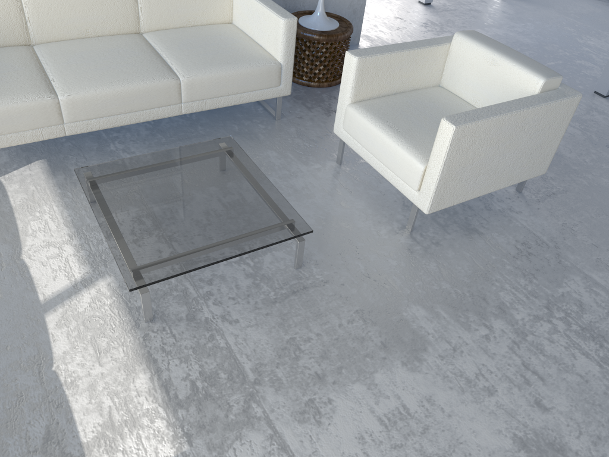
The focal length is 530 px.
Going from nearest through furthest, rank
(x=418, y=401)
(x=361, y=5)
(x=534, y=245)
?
(x=418, y=401), (x=534, y=245), (x=361, y=5)

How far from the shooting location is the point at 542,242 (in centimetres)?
248

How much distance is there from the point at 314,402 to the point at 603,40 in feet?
15.2

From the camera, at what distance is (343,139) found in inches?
105

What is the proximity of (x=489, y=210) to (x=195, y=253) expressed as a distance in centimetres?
151

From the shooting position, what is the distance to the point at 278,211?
2.16 metres

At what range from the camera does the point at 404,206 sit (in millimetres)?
2583

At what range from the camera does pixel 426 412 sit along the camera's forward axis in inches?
68.6

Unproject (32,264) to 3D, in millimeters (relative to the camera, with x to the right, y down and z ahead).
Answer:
(-1064, 141, 2063)

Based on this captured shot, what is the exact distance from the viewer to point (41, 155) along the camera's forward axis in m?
2.61

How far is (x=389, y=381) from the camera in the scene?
182 centimetres

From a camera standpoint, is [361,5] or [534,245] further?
[361,5]

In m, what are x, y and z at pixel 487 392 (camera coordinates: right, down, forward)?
(0.63, 0.57, 1.82)

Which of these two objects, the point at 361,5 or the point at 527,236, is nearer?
the point at 527,236

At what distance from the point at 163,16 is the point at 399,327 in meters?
2.18

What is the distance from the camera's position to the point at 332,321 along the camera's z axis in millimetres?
1993

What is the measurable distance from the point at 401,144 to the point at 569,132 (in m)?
1.65

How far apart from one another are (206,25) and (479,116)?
1.79m

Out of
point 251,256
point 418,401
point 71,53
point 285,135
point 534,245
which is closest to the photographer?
point 418,401

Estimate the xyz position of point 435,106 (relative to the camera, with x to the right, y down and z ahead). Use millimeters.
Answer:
(640, -599, 2585)

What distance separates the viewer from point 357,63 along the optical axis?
8.01 ft

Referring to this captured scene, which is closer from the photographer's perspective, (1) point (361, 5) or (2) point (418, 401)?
(2) point (418, 401)

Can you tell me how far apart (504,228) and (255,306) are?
129 cm
